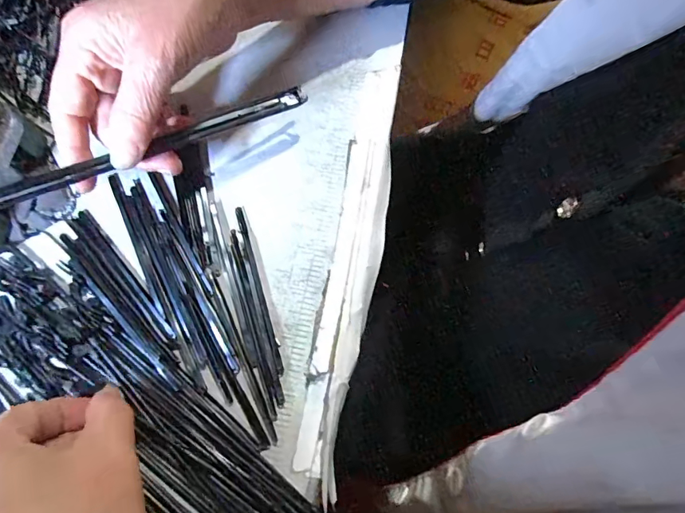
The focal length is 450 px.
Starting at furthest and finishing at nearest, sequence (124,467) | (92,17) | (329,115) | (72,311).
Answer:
(329,115)
(72,311)
(92,17)
(124,467)

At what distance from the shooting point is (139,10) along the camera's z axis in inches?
8.11

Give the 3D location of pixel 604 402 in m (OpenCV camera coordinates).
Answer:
(0.100, 0.056, 0.181)

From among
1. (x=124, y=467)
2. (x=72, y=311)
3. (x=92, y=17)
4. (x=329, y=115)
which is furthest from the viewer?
(x=329, y=115)

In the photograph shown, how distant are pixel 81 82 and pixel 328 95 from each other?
0.14m

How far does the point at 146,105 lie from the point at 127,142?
0.072 ft

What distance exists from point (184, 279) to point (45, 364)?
0.281ft

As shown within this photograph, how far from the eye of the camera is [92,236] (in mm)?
261

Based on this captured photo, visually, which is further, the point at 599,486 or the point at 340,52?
the point at 340,52

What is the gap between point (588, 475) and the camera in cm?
17.4

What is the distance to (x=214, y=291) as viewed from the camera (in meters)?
0.25

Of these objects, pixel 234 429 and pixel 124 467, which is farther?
pixel 234 429

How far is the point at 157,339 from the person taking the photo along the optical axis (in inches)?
9.52

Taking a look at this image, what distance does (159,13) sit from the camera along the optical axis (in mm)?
206

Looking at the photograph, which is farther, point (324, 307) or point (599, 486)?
point (324, 307)

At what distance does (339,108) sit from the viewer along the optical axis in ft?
0.96

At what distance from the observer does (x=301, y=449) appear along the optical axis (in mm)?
232

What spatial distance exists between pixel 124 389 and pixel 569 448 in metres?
0.21

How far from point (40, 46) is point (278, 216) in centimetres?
21.1

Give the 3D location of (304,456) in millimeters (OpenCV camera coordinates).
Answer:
(-20, 103, 231)

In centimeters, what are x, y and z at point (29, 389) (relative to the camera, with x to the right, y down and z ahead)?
(-16.9, 7.2, 23.2)

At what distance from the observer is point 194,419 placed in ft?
0.76

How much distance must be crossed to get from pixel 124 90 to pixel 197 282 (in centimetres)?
10.7
